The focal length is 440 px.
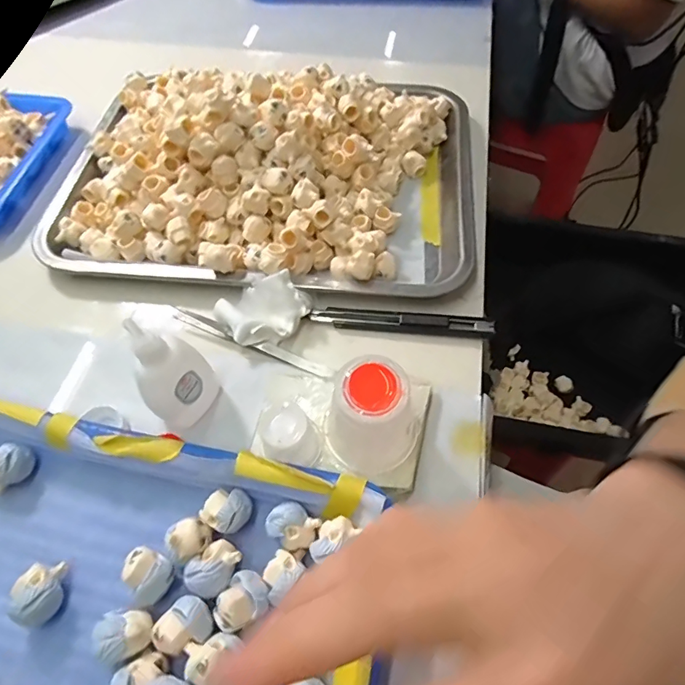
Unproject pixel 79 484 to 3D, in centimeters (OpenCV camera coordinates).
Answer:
(-16.3, 8.8, 27.4)

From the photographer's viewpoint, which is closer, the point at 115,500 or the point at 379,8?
the point at 115,500

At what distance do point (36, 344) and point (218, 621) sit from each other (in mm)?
245

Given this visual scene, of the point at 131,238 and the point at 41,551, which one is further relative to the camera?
the point at 131,238

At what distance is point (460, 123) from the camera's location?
1.389 feet

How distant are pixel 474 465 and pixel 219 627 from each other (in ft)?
0.554

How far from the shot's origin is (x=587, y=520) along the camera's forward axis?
0.147 m

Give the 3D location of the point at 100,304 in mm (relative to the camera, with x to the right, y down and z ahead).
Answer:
(-191, -30, 350)

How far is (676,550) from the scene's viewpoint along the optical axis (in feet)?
0.463

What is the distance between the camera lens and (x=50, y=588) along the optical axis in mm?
228

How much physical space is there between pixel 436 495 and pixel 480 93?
0.417m

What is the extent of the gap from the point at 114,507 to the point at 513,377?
0.466 metres

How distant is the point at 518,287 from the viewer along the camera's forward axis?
0.618 m

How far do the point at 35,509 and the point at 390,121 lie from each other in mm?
406

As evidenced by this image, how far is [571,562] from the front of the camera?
0.131m

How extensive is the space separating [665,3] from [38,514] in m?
0.928

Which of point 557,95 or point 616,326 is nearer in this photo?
point 616,326

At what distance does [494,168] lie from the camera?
1376 mm

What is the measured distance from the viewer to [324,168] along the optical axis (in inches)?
14.68

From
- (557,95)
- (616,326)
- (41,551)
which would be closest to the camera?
(41,551)

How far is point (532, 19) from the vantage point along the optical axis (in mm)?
772

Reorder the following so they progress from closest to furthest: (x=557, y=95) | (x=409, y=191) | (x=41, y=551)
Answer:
(x=41, y=551), (x=409, y=191), (x=557, y=95)

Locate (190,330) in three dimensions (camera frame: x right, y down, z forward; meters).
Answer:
(-0.114, -0.009, 0.333)
